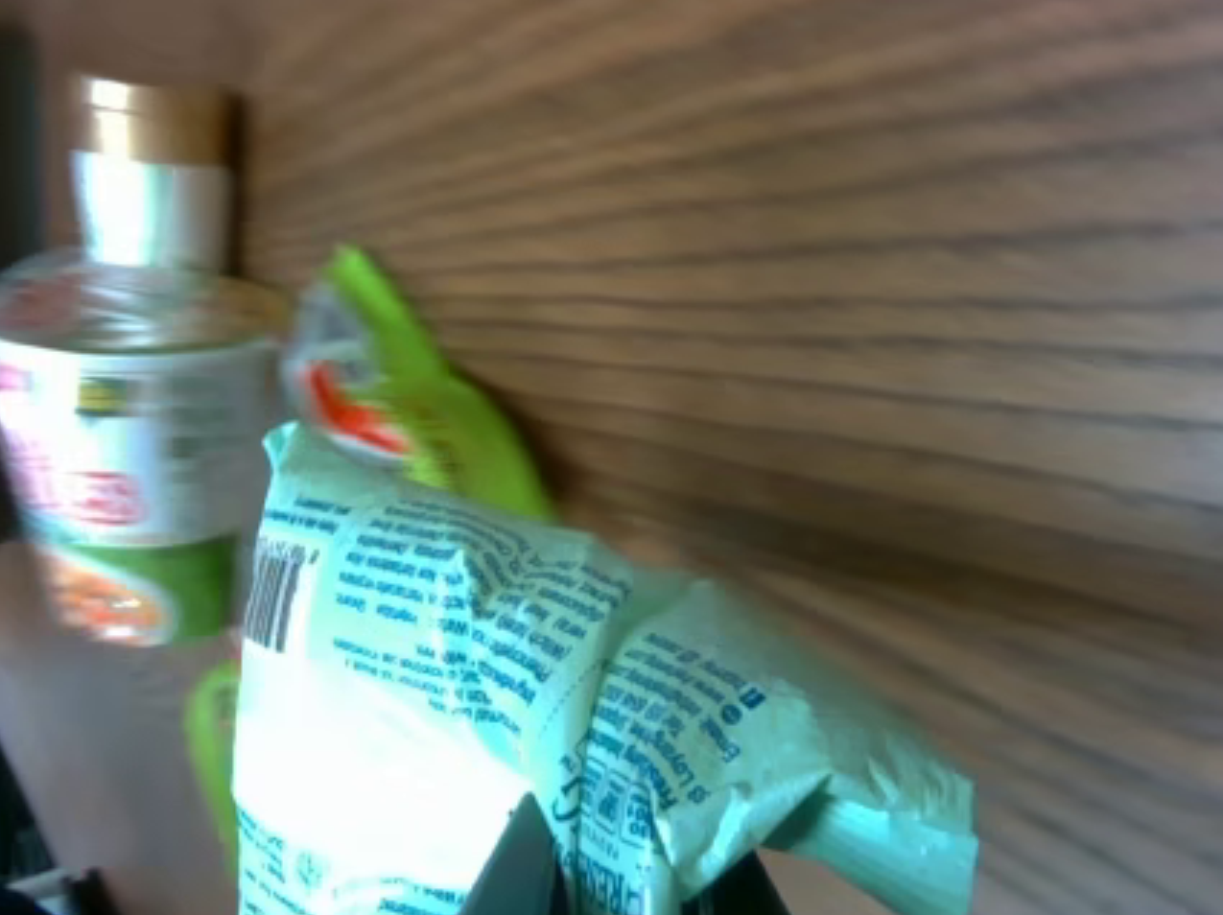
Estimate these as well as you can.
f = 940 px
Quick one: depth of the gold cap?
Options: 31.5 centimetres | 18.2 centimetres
31.5 centimetres
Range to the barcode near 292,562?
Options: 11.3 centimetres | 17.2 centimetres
11.3 centimetres
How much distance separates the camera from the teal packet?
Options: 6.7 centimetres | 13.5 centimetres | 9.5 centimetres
9.5 centimetres
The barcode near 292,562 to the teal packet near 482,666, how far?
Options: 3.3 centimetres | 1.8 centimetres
3.3 centimetres
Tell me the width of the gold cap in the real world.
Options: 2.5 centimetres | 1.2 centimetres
2.5 centimetres
